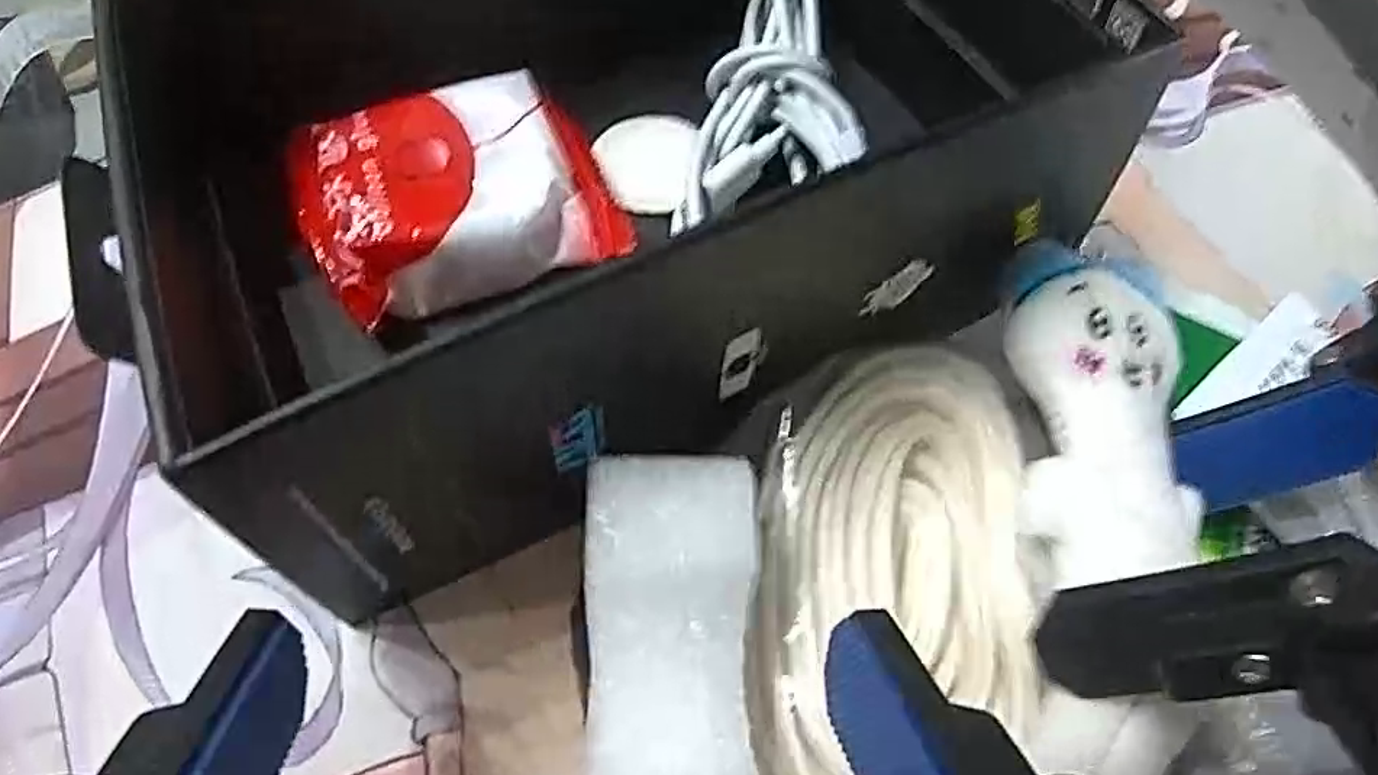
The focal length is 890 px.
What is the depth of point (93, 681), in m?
0.15
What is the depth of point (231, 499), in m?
0.10
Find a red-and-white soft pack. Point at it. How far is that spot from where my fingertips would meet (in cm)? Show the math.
Where the fingertips would meet: pixel (566, 619), depth: about 13.1 cm
Red-and-white soft pack: pixel (441, 197), depth: about 17.4 cm
Forward = object depth - fingertip depth = 17.4 - 13.1 = 4.3 cm
Right of the fingertips: about -2.5 cm
Down from the fingertips: about -7.3 cm
Distance = sqrt(forward^2 + right^2 + down^2) = sqrt(4.3^2 + (-2.5)^2 + (-7.3)^2) = 8.8 cm
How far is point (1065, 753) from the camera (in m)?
0.11
